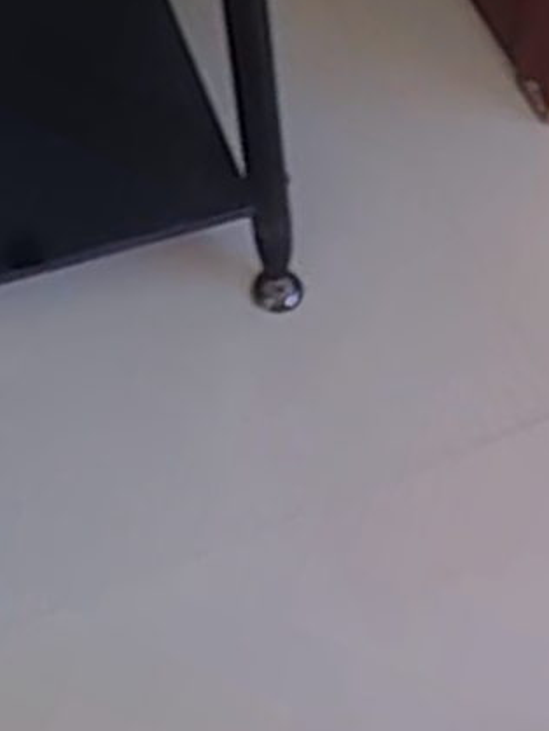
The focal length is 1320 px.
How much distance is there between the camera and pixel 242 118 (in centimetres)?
113.6

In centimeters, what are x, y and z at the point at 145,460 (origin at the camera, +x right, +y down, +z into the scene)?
(-11.9, 8.6, 124.0)

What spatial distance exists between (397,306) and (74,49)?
1.272ft

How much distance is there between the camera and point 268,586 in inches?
49.19

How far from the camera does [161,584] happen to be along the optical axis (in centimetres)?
122.8

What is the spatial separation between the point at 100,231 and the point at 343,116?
10.63 inches

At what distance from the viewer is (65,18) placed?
3.862ft

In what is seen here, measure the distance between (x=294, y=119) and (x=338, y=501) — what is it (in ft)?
1.183

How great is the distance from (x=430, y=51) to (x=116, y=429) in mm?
503

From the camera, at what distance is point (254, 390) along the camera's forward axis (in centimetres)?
125.8

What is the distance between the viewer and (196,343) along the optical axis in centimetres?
124.8

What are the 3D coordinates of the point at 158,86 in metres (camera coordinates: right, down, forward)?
(-0.108, -0.258, 1.198)

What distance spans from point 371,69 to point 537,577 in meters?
0.509

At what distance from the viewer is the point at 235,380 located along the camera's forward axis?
4.117ft

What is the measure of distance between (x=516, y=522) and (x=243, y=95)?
1.554ft

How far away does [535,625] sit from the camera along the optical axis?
4.157 feet

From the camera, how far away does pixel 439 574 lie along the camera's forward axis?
1.263 m

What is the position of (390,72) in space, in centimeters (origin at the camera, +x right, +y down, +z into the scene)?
(11.8, -29.4, 130.6)
